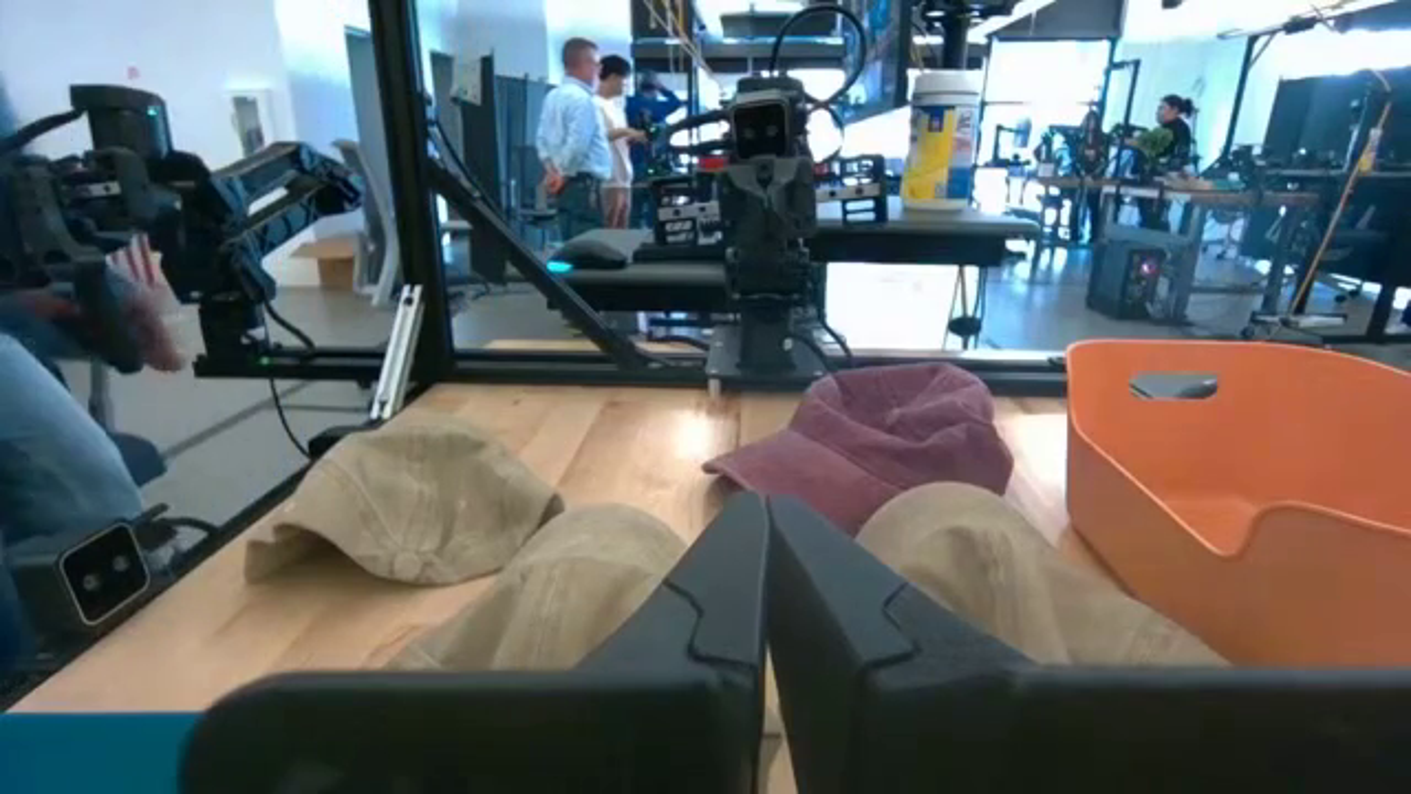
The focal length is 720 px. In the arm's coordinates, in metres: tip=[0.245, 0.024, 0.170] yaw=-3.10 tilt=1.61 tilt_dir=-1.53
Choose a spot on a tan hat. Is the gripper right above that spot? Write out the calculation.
Tan hat: at (949, 532)
Where the gripper would land: below the image
Gap right in the image ≈ 0.119 m
Gap up in the image ≈ 0.231 m
Image right, in the arm's axes = (cos(yaw), sin(yaw)) = (cos(-3.10), sin(-3.10)) = (-0.999, -0.042)
Image up, in the arm's axes = (-sin(yaw), cos(yaw)) = (0.042, -0.999)
Move = gap right × image right + gap up × image up = 0.119 × (-0.999, -0.042) + 0.231 × (0.042, -0.999) = (-0.109, -0.236) m
Target = tip + move = (0.245, 0.024) + (-0.109, -0.236) = (0.136, -0.212) m
Distance to move = √((-0.109)² + (-0.236)²) = 0.260 m
Lined up (within 0.02 m)? 0.260 ≥ 0.02, so no
